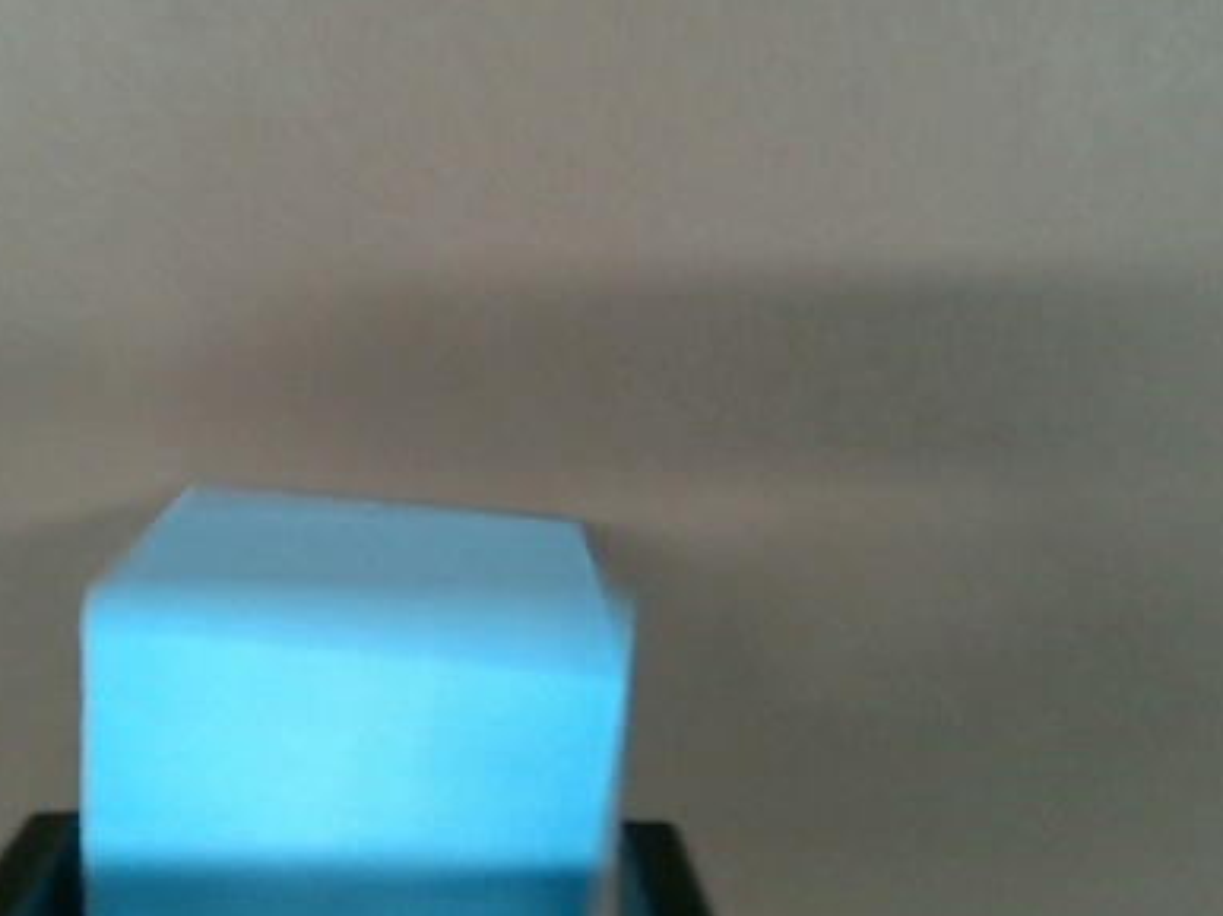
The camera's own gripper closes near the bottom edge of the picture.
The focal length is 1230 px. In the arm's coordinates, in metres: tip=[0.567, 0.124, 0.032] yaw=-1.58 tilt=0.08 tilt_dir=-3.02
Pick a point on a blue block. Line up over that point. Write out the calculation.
Blue block: at (346, 755)
Going straight down, the gripper lands at: (361, 872)
Gap right in the picture ≈ 0.000 m
Gap up in the picture ≈ 0.029 m
Picture right, in the arm's axes = (cos(yaw), sin(yaw)) = (cos(-1.58), sin(-1.58)) = (-0.009, -1.000)
Picture up, in the arm's axes = (-sin(yaw), cos(yaw)) = (1.000, -0.009)
Move = gap right × picture right + gap up × picture up = 0.000 × (-0.009, -1.000) + 0.029 × (1.000, -0.009) = (0.029, 0.000) m
New position = tip + move = (0.567, 0.124) + (0.029, 0.000) = (0.596, 0.124) m
Length of the move = √(0.029² + 0.000²) = 0.029 m
Lined up before moving (within 0.02 m)? 0.029 ≥ 0.02, so no
